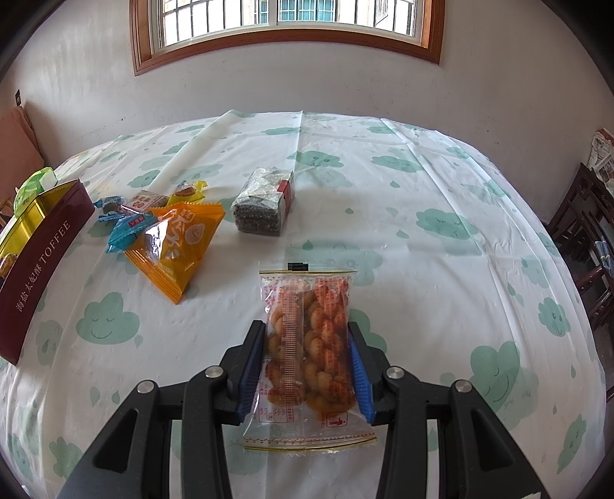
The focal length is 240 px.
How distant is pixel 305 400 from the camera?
0.318ft

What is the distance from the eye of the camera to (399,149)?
309 millimetres

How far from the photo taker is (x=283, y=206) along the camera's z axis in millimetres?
175

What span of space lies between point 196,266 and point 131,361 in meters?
0.08

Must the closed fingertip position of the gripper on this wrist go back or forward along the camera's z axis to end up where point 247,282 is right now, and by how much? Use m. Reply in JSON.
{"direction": "forward", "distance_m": 0.023}

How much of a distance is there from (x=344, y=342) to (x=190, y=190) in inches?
7.01

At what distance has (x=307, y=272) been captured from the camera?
5.23 inches

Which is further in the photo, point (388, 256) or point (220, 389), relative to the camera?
point (388, 256)

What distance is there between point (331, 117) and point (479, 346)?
465 mm

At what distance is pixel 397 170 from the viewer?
26.3 cm

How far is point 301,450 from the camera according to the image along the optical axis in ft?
0.28

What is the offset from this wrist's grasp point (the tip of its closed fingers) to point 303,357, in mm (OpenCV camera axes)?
(-1, 6, -26)

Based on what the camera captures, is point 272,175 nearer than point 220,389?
No

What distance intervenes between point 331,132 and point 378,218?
0.23 m

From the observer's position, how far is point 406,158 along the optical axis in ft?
0.95

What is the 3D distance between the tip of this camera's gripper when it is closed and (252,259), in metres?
0.07

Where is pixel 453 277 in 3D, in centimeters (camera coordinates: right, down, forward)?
(11.7, 0.9, 15.6)

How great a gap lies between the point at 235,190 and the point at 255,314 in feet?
0.46

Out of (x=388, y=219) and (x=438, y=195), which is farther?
(x=438, y=195)

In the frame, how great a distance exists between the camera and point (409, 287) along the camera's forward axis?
15.1 cm

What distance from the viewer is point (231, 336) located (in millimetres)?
128

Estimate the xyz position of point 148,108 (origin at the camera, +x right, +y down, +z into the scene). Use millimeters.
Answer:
(-870, -891, 901)

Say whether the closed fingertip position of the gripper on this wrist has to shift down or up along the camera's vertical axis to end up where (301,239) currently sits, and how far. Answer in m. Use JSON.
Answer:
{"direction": "up", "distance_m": 0.056}

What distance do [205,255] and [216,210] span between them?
1.44 inches

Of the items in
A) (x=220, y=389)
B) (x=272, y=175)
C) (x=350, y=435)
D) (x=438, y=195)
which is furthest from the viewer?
(x=438, y=195)

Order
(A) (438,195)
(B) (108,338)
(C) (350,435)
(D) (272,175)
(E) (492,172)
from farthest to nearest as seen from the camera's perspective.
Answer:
(E) (492,172), (A) (438,195), (D) (272,175), (B) (108,338), (C) (350,435)

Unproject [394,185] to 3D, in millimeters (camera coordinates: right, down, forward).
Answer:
(102, -88, 236)
